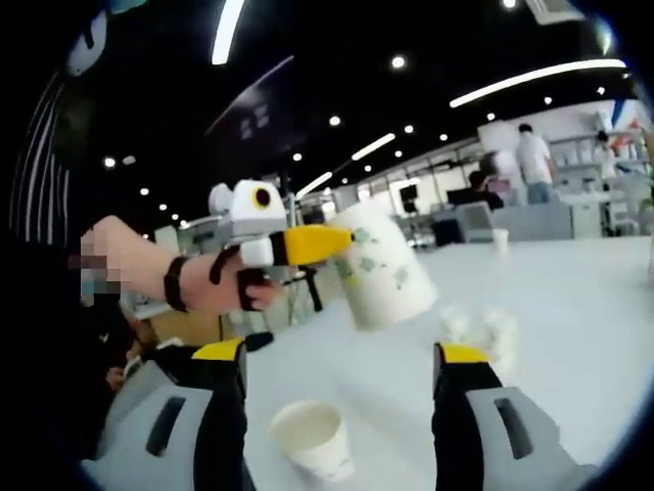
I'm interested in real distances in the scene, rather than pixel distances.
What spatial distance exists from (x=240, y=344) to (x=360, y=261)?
0.088m

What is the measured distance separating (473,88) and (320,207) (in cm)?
480.7

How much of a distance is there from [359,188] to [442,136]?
2691mm

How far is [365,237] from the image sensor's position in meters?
0.138

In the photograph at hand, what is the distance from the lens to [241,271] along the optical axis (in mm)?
229

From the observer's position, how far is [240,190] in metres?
0.208

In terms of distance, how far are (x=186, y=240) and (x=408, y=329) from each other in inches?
263.48

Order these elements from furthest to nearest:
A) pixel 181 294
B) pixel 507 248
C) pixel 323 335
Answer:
1. pixel 507 248
2. pixel 323 335
3. pixel 181 294

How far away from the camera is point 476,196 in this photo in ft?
6.627

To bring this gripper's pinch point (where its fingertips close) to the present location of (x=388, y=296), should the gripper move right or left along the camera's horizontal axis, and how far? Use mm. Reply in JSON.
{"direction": "right", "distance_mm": 21}

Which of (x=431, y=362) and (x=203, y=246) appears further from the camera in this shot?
(x=203, y=246)

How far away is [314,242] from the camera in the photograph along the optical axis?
0.461 ft

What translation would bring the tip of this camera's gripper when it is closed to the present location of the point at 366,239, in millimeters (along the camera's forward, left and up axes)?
(11, -7, 61)

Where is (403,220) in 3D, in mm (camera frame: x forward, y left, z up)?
(5612, -1734, 768)

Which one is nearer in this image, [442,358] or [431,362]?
[442,358]

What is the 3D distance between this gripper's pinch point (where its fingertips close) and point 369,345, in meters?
0.350

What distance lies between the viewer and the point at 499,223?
2.880 feet

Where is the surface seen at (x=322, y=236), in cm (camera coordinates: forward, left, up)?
(13.9, 1.0, 0.8)

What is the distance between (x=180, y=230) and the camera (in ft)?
17.000

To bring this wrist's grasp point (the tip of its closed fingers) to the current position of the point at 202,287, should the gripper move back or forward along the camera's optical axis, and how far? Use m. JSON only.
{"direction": "forward", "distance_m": 0.079}

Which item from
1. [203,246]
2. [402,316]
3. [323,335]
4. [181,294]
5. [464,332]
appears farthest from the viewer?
[203,246]

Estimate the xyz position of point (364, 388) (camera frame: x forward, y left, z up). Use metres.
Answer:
(0.306, -0.043, -0.231)

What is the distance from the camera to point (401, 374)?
31.3 cm

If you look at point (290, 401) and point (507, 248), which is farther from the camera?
point (507, 248)

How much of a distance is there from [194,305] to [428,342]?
0.408 meters

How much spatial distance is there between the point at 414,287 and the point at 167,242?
6.991m

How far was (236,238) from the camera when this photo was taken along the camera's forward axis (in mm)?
204
